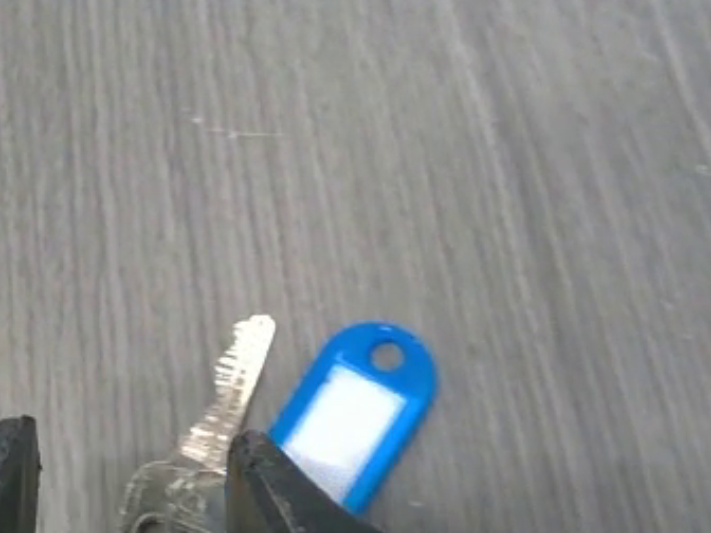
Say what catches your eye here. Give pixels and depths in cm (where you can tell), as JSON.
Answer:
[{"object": "blue plastic tag", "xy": [350, 415], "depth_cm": 16.6}, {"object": "small silvery key", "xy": [208, 455]}]

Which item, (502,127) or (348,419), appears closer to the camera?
(348,419)

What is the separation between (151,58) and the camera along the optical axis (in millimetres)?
206

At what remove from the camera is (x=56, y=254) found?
0.188 meters

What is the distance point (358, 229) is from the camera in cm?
18.5

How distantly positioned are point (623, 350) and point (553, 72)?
0.188ft

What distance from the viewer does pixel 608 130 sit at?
0.619ft

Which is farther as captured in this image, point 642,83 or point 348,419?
point 642,83

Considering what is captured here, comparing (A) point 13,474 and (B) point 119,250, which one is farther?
(B) point 119,250

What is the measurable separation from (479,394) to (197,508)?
0.180 feet

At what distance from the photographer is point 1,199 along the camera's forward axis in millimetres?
195

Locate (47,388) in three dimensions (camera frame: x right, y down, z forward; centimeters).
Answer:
(-6.2, 2.4, 17.7)

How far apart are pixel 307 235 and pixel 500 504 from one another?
6.2 centimetres

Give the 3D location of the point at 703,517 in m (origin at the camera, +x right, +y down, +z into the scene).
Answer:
(0.055, 0.041, 0.160)

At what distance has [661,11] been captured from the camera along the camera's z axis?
0.198 meters

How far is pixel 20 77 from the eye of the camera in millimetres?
208

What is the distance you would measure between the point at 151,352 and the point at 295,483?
7.1 cm

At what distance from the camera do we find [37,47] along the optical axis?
0.211 m
